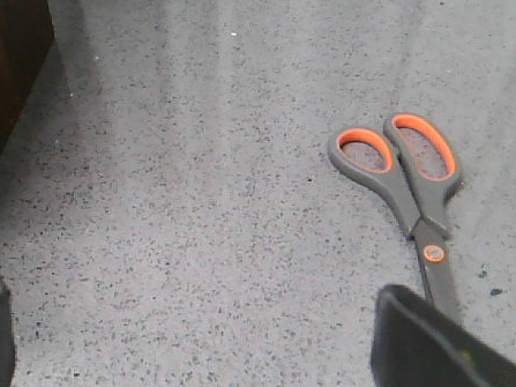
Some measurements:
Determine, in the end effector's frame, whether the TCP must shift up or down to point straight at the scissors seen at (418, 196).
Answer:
down
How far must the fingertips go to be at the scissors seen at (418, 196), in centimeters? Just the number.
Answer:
25.6
